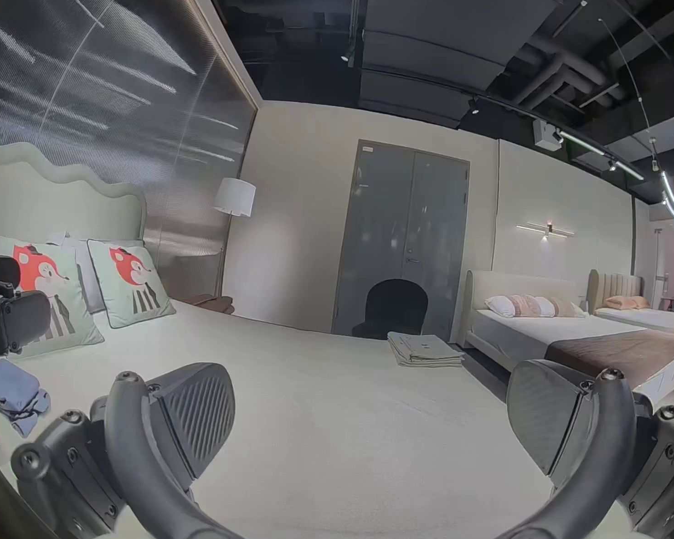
depth from camera for point 528,159
Reply in plain English.
Answer: The camera sees point 528,159 at a depth of 2.70 metres.
Give me the depth of point 164,242. Reply in plain English.
Answer: Point 164,242 sits 1.80 metres from the camera.
Who's farther from the camera here, point 434,341 or point 336,92? Reply in plain English.
Answer: From the camera's viewpoint, the farther of point 434,341 and point 336,92 is point 336,92.
Point 164,242 is how far from point 418,115? Reply in plain English.
Answer: From point 418,115 to point 164,242 it is 3.05 metres.
